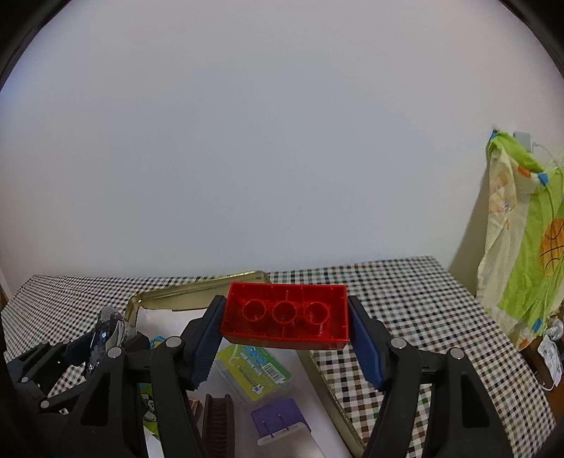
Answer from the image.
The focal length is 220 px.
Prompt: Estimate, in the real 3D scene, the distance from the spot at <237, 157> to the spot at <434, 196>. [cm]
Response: around 35.6 cm

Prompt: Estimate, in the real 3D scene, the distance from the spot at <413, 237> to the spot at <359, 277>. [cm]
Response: around 14.5 cm

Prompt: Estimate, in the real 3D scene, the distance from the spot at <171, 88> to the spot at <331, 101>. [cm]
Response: around 23.7 cm

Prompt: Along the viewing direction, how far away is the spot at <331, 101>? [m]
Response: around 0.258 m

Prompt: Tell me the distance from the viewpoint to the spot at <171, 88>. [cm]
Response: around 22.8 cm

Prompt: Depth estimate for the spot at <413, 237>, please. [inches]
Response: around 14.8 in

